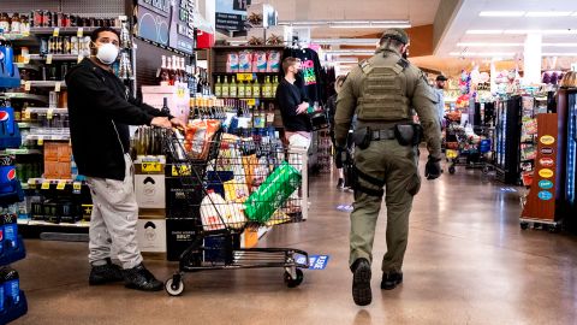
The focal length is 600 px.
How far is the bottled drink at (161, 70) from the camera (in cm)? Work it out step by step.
Edge pixels: (161, 55), (162, 82)
Real span ≈ 26.4 cm
Apparent span = sqrt((162 - 161)^2 + (82 - 55)^2) = 27 px
Depth = focal length * real span / apparent span = 600 * 26.4 / 27 = 586.7 cm
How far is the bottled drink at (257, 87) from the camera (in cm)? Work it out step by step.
Edge pixels: (256, 79), (256, 97)
Real span ≈ 28.2 cm
Apparent span = 97 - 79 = 18 px
Depth = focal length * real span / apparent span = 600 * 28.2 / 18 = 940.0 cm
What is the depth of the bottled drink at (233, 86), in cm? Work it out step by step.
Edge pixels: (233, 75), (233, 97)
Real span ≈ 33.3 cm
Apparent span = 97 - 75 = 22 px
Depth = focal length * real span / apparent span = 600 * 33.3 / 22 = 908.2 cm
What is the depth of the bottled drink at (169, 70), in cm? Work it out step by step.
Edge pixels: (169, 55), (169, 84)
Real span ≈ 28.3 cm
Apparent span = 84 - 55 = 29 px
Depth = focal length * real span / apparent span = 600 * 28.3 / 29 = 585.5 cm
